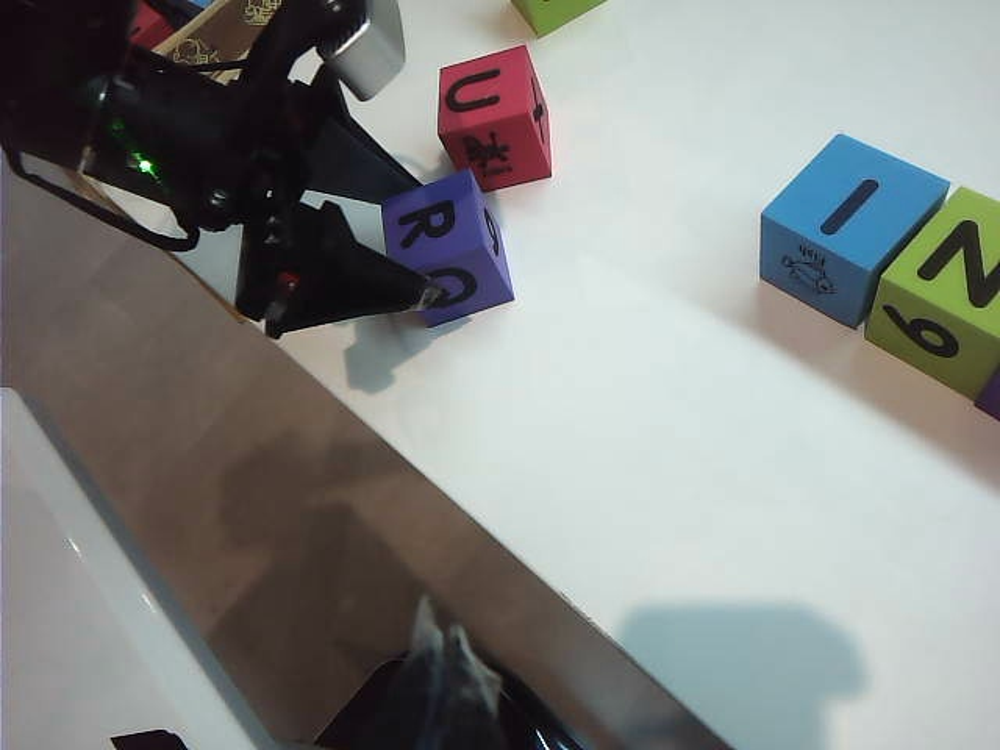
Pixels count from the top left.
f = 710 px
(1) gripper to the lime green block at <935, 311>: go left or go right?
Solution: right
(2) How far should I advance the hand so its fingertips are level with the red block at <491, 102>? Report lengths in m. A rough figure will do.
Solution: 0.33 m
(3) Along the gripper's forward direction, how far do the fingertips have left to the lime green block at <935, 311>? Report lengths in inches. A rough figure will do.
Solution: 7 in
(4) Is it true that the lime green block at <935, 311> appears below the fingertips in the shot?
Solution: no
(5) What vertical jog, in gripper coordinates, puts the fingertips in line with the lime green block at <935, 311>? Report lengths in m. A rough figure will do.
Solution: down by 0.04 m
